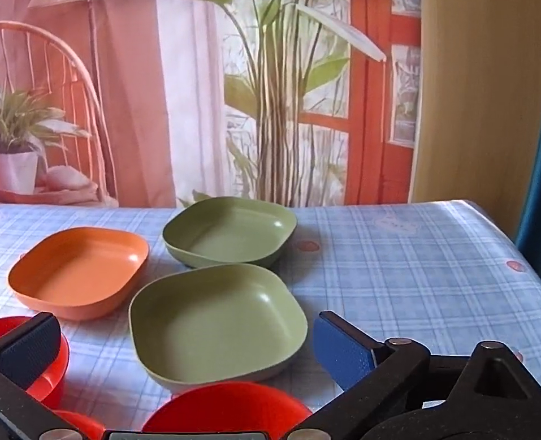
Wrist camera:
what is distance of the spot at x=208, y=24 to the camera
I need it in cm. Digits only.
56.7

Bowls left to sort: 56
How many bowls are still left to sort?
56 bowls

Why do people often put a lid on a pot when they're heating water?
A lid traps the heat, so the water boils faster.

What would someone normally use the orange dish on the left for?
Holding or serving food

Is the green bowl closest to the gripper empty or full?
Empty

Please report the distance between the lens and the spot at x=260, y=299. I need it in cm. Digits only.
40.9

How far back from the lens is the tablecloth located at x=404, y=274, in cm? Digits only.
46.0

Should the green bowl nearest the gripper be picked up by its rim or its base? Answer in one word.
Rim

